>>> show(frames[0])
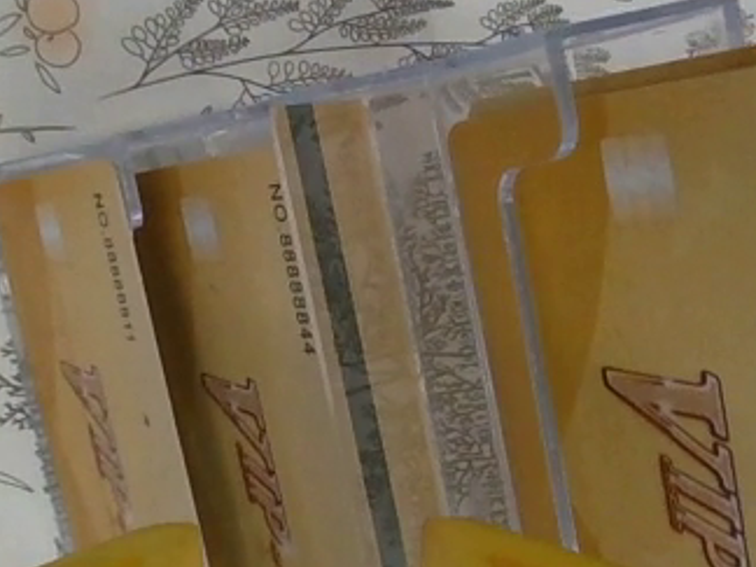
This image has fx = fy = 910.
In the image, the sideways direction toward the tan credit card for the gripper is right.
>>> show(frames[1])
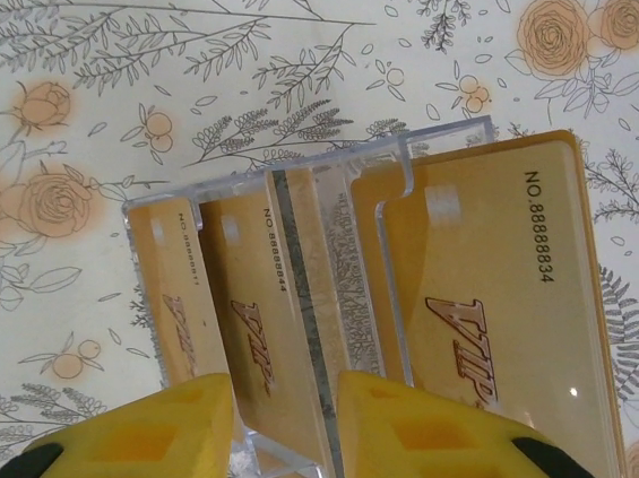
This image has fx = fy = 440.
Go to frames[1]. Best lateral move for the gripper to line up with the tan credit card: right.
